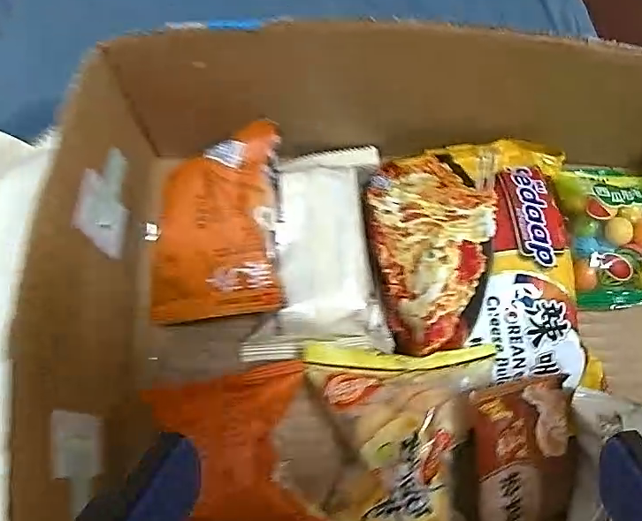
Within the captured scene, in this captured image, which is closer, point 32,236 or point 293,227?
point 32,236

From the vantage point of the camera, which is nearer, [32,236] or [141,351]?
[32,236]

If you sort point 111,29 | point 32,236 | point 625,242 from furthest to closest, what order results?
point 111,29
point 625,242
point 32,236

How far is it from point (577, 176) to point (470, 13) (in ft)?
1.690

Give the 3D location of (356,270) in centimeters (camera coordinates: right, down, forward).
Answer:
(1.8, 0.5, 27.1)

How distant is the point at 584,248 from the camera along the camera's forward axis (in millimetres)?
269

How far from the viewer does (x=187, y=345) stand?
0.283 metres

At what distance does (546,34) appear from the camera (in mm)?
225

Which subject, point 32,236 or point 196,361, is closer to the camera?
point 32,236

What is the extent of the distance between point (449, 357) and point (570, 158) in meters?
0.159

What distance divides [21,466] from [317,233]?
6.96 inches

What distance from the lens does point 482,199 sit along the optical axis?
0.891 feet

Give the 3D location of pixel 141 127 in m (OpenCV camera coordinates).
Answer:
(-0.101, -0.074, 0.287)

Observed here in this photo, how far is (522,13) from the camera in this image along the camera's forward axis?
702 mm

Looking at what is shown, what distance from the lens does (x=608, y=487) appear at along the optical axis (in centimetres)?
9.7

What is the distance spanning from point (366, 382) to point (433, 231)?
87 mm

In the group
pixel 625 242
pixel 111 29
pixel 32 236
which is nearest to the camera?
pixel 32 236

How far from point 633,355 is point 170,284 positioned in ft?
0.849

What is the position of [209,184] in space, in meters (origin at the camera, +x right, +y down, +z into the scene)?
(-0.056, -0.038, 0.267)

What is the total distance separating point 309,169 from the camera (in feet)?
0.955

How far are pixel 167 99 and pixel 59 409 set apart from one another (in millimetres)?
162

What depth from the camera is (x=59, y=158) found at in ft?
0.696

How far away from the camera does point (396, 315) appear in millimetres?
275
